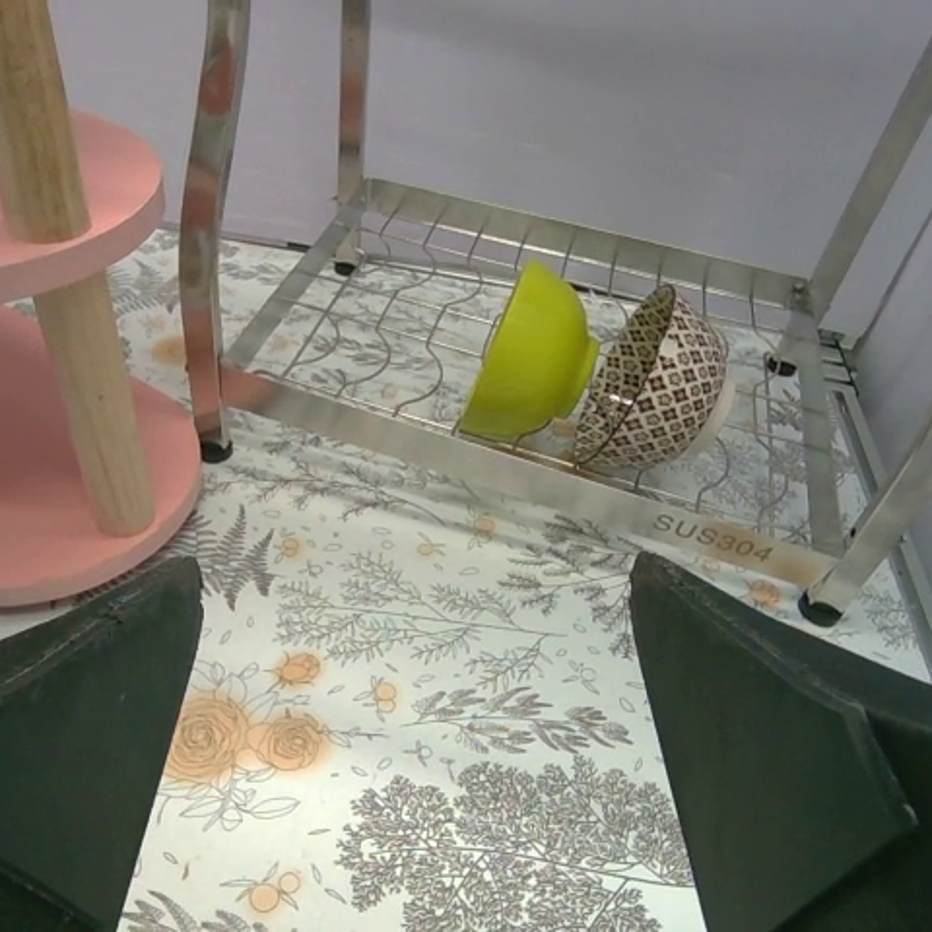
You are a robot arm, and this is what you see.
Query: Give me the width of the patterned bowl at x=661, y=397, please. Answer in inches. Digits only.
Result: 3.0
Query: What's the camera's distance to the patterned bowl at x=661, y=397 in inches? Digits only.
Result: 15.9
